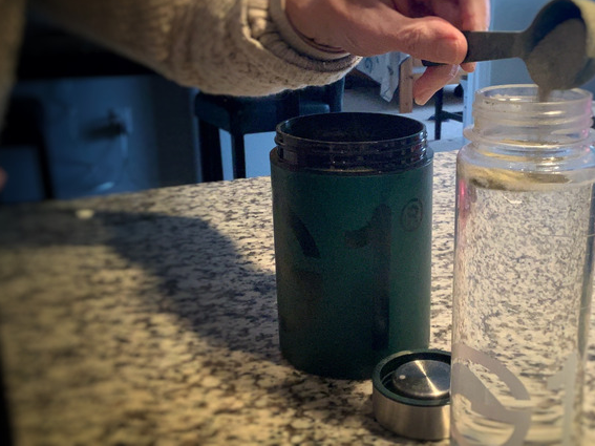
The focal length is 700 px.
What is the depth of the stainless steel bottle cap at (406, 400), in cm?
55.1
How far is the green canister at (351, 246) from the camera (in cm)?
58.4
